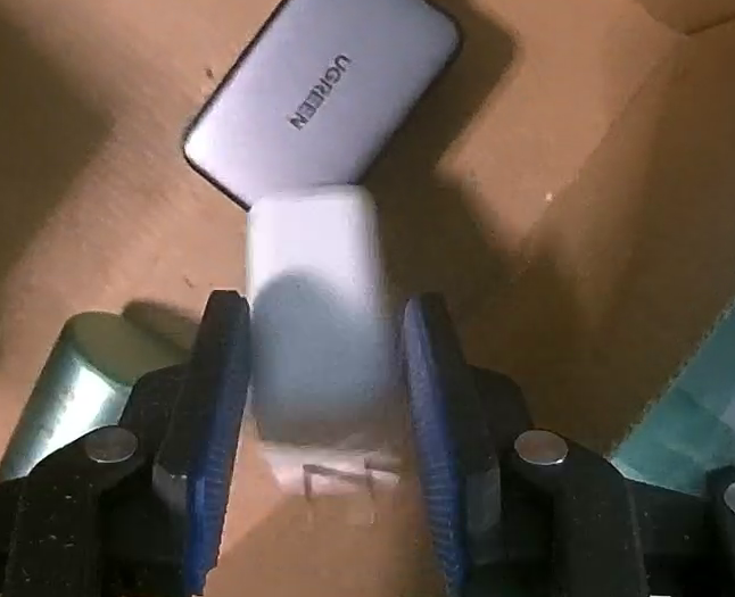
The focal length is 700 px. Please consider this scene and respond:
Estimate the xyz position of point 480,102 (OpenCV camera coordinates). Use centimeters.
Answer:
(3.2, -5.4, 19.1)

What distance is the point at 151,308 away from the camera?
0.206 meters

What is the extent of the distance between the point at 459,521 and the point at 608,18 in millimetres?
162

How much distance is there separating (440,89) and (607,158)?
5.1cm

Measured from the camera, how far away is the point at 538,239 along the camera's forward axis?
18.9cm

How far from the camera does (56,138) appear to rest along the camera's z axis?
0.196 meters

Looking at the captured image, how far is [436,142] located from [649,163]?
6.5 cm

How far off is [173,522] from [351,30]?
11.7cm

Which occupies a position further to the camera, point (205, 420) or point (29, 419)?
point (29, 419)

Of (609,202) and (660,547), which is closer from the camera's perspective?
(660,547)

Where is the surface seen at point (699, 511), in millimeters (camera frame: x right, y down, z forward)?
(40, 28, 76)

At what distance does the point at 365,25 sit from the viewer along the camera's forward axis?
0.494 ft

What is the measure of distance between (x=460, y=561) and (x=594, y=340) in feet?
0.191

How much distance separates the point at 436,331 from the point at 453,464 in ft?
0.100

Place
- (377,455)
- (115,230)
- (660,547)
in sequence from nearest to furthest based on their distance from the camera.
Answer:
(660,547)
(377,455)
(115,230)

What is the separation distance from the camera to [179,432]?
8.4cm

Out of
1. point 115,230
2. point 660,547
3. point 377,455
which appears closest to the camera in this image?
point 660,547

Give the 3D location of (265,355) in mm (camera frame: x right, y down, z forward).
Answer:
(-20, 11, 136)

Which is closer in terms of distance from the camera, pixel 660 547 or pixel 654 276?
pixel 660 547

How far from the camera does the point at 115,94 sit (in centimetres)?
19.2

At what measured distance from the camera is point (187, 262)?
20.2cm

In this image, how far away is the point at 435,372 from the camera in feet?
0.318

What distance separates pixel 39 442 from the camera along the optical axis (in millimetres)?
179
